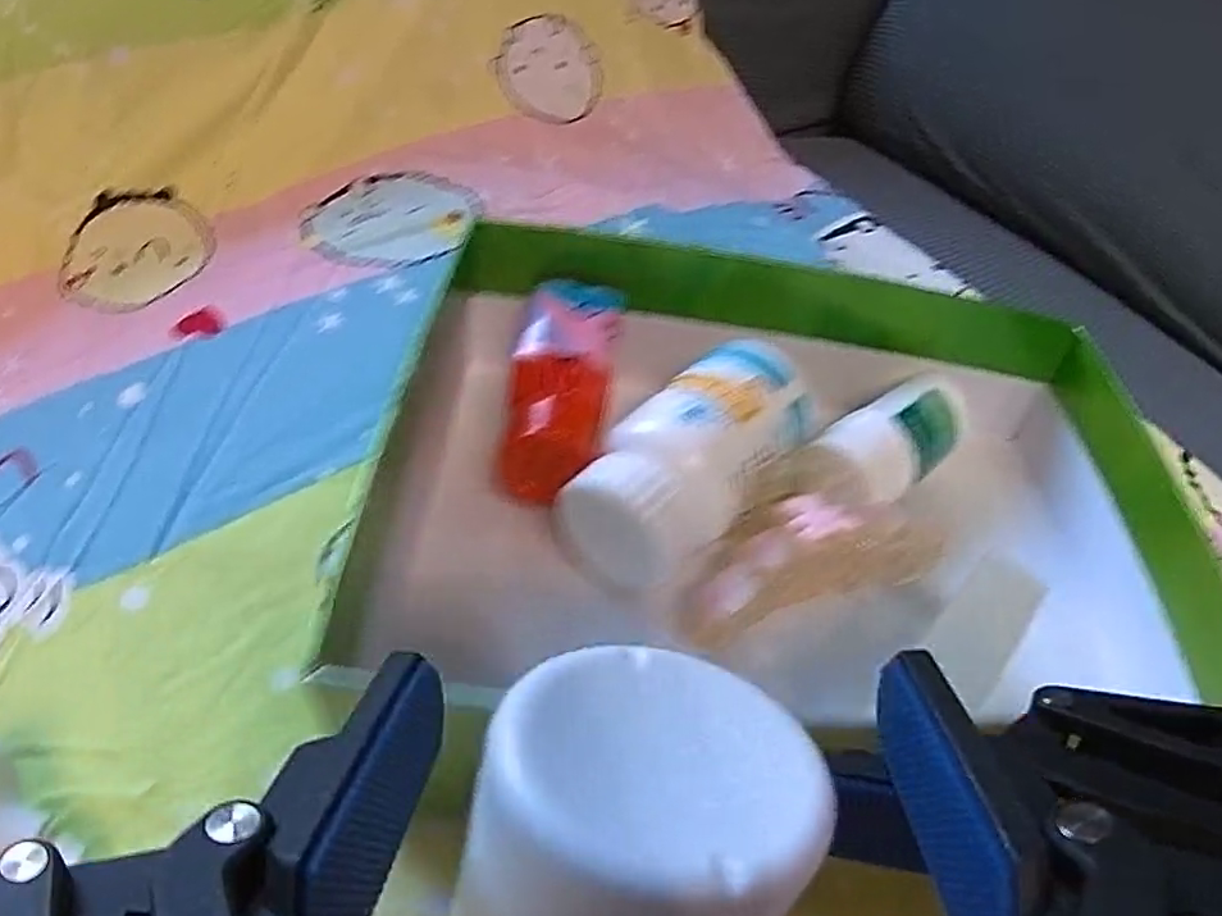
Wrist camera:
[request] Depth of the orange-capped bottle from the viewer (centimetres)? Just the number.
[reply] 27.3
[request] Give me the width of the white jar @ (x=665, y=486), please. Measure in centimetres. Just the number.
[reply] 4.7
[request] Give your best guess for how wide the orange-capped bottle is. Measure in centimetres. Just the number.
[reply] 3.4
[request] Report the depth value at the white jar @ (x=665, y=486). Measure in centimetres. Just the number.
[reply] 24.2
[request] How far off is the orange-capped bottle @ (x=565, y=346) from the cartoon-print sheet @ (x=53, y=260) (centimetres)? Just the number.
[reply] 32.8
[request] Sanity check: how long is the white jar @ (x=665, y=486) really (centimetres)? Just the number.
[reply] 10.6
